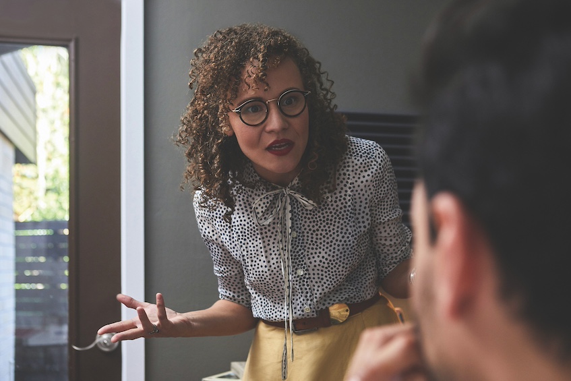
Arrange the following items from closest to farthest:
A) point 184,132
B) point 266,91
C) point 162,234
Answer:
point 266,91 → point 184,132 → point 162,234

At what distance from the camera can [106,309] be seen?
214cm

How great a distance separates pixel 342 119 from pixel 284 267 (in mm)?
412

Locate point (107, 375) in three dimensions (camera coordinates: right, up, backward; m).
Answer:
(-0.63, -0.66, -2.12)

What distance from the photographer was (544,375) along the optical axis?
1.40ft

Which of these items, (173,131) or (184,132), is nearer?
(184,132)

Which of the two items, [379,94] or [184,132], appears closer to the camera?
[184,132]

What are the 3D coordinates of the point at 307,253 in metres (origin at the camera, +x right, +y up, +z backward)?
(0.06, -0.16, -1.48)

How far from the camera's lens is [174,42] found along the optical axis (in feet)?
7.20

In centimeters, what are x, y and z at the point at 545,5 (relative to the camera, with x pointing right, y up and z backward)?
(17, 12, -40)

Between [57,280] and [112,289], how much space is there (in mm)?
199

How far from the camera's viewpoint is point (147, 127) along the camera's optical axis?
2.16 m

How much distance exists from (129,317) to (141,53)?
94 centimetres

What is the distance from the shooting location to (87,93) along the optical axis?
216 cm

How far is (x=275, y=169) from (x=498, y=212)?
39.2 inches

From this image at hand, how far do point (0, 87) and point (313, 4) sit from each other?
46.8 inches

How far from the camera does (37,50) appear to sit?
7.03 feet

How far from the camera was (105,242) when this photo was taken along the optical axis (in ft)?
7.02

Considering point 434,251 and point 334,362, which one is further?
point 334,362

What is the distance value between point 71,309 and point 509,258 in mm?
1970

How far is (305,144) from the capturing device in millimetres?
1420

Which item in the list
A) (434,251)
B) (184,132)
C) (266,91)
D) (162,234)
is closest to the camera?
(434,251)

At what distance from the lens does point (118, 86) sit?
216 centimetres
